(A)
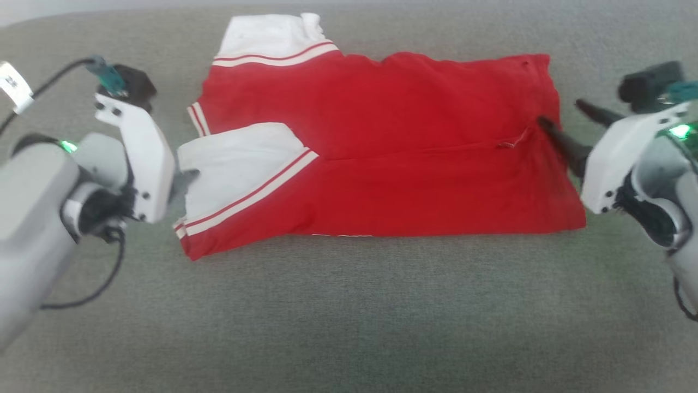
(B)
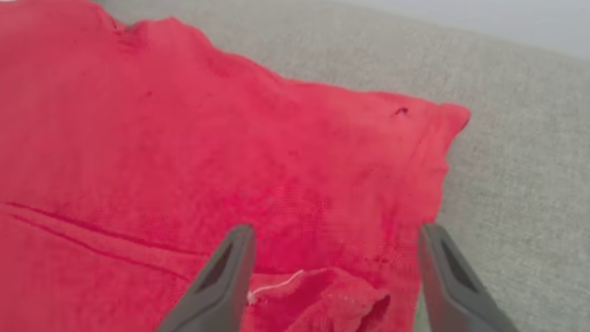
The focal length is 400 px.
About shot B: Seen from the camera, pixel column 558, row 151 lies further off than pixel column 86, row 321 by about 3.2 cm.
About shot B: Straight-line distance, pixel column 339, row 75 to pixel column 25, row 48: 18.8 cm.
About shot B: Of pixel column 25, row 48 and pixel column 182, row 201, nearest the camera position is pixel column 182, row 201.
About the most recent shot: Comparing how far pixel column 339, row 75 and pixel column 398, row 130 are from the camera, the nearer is pixel column 398, row 130.
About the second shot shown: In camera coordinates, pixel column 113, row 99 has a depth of 22.4 cm.
